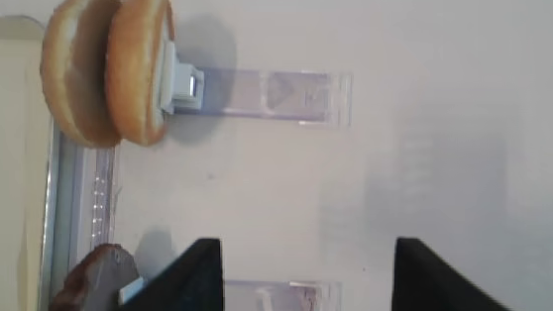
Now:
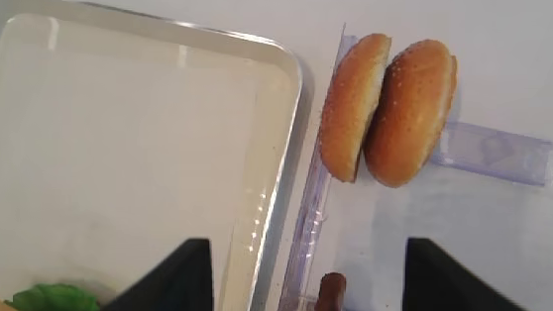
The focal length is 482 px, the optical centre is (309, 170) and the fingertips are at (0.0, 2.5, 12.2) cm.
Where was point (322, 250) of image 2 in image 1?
[120, 223]
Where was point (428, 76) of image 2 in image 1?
[129, 23]
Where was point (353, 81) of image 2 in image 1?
[51, 40]
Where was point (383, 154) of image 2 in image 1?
[111, 112]
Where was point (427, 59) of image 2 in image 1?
[130, 6]
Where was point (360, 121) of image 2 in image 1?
[57, 81]
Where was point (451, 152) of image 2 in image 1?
[231, 100]
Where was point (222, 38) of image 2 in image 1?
out of view
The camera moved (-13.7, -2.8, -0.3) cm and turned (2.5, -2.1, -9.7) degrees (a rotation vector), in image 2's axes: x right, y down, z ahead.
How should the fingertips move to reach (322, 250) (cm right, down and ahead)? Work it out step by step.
In image 1: (120, 223)
Lens distortion: small
Corrected for the turn = (120, 223) rotated by (-2.5, 2.1, 9.7) degrees = (131, 213)
Parallax in x = 131 - 322 = -191 px
Pixels from centre = 131 - 309 = -178 px
Depth = (focal length × move right - pixels from centre × move ahead) / parallax = (482 × (-13.7) - (-178) × (-0.3)) / (-191) = (-6603.4 - 53.4) / (-191) = -6656.8 / (-191) = 34.9 cm
Right of the camera = (x - centre x) × depth / focal length = (322 - 309) × 34.9 / 482 = 0.9 cm
Down from the camera = (y - centre y) × depth / focal length = (250 - 170) × 34.9 / 482 = 5.8 cm
From the fingertips = (right, down, depth) - fingertips = (0.9, 5.8, 34.9) - (0.0, 2.5, 12.2) = (0.9, 3.3, 22.7) cm
Between the fingers? no
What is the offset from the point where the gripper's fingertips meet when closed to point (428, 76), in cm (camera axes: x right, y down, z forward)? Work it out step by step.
In image 1: (129, 23)
Lens distortion: small
Corrected for the turn = (129, 23) rotated by (-2.5, 2.1, 9.7) degrees = (176, 21)
Parallax in x = 176 - 428 = -252 px
Pixels from centre = 176 - 309 = -133 px
Depth = (focal length × move right - pixels from centre × move ahead) / parallax = (482 × (-13.7) - (-133) × (-0.3)) / (-252) = (-6603.4 - 39.9) / (-252) = -6643.3 / (-252) = 26.4 cm
Right of the camera = (x - centre x) × depth / focal length = (428 - 309) × 26.4 / 482 = 6.5 cm
Down from the camera = (y - centre y) × depth / focal length = (76 - 170) × 26.4 / 482 = -5.1 cm
From the fingertips = (right, down, depth) - fingertips = (6.5, -5.1, 26.4) - (0.0, 2.5, 12.2) = (6.5, -7.6, 14.2) cm
Between the fingers? no
